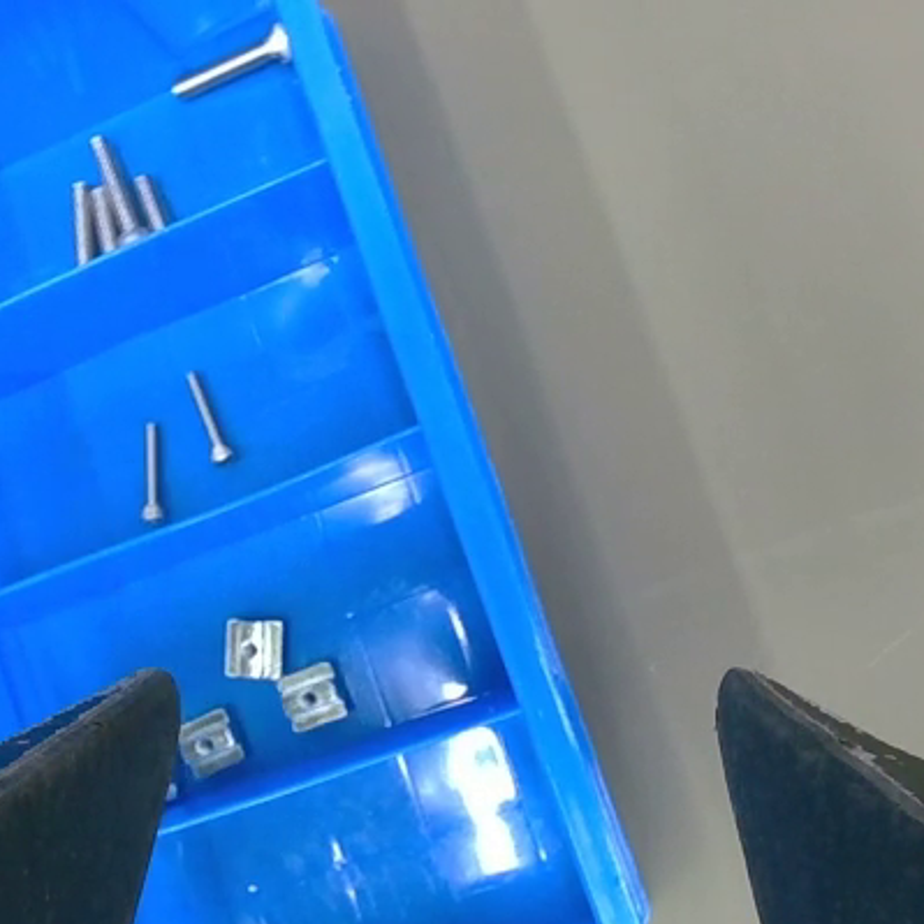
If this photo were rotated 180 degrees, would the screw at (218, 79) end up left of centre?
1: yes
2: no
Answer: 2
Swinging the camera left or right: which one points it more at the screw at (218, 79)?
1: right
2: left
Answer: 2
